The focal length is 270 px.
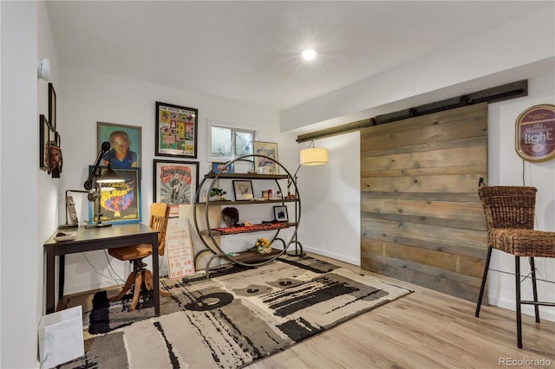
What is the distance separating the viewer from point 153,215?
3000mm

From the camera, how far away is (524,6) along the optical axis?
196 cm

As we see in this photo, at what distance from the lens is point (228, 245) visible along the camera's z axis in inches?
158

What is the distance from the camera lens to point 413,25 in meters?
2.20

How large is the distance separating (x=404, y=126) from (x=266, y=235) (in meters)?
2.64

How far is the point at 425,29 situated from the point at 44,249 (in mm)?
3400

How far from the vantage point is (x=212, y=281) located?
321cm

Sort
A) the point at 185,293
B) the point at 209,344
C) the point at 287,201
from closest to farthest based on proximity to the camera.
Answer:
the point at 209,344 < the point at 185,293 < the point at 287,201

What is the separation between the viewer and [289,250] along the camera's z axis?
470 centimetres

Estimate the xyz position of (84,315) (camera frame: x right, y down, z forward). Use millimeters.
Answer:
(-1694, 1153, 2344)

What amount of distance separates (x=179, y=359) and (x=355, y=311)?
1.52 meters

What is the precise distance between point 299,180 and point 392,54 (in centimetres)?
265

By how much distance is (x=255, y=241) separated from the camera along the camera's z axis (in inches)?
170

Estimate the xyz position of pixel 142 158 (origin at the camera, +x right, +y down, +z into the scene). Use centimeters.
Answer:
(-168, -33, 332)

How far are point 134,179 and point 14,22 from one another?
192 centimetres

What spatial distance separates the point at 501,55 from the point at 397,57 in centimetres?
84

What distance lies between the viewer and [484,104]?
2.63 metres

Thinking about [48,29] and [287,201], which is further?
[287,201]

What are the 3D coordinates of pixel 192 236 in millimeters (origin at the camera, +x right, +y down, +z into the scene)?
(-1160, 708, 3664)

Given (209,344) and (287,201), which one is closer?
(209,344)

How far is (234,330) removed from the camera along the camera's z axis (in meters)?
2.12

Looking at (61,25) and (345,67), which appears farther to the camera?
(345,67)

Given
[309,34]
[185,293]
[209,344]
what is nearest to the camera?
[209,344]
